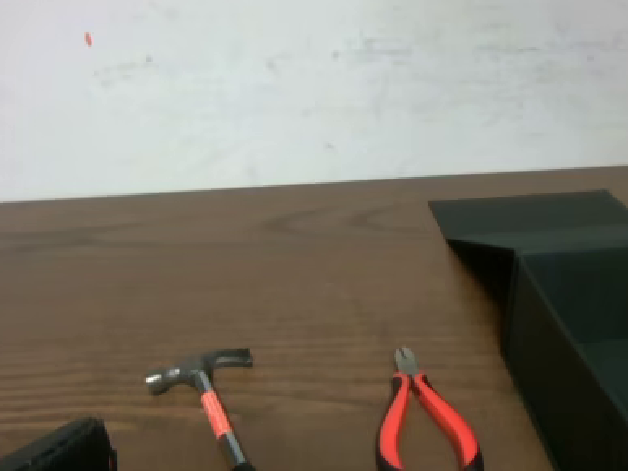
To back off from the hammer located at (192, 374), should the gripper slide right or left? right
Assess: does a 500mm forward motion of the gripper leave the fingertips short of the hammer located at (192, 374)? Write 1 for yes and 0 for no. 0
